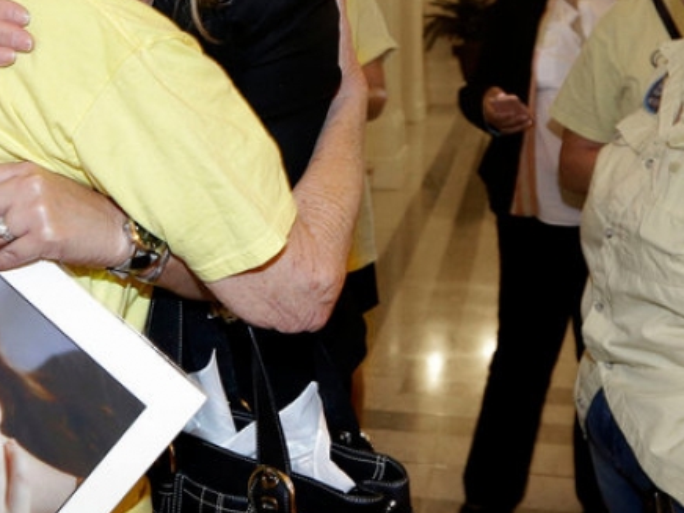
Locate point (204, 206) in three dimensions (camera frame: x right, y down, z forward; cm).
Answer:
(-12, -4, 100)

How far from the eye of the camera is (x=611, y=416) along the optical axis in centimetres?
198

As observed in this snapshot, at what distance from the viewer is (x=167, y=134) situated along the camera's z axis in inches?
38.3

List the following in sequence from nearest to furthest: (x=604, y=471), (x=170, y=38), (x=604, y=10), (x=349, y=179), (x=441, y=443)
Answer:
(x=170, y=38) < (x=349, y=179) < (x=604, y=471) < (x=604, y=10) < (x=441, y=443)

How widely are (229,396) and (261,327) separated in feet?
0.53

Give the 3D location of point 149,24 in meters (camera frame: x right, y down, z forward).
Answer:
(-0.17, -0.20, 0.99)

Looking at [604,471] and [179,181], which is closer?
[179,181]

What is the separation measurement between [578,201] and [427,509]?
50.3 inches

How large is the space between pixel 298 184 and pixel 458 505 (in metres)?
2.65

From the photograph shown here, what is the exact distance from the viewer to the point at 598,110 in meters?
2.77

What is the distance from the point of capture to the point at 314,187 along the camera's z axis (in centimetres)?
129

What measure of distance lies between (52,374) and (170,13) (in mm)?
488

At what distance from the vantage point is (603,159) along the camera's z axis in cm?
202

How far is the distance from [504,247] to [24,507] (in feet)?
8.42

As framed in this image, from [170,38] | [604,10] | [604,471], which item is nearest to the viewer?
[170,38]

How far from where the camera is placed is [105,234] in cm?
103

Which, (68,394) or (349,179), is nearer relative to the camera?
(68,394)

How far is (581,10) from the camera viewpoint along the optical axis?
3.54 meters

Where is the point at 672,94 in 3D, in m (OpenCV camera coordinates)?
(0.51, -0.26, 1.88)

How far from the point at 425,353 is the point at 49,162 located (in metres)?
4.31

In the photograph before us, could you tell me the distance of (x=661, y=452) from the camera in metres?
1.78

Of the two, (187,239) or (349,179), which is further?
(349,179)

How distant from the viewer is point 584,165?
9.05ft
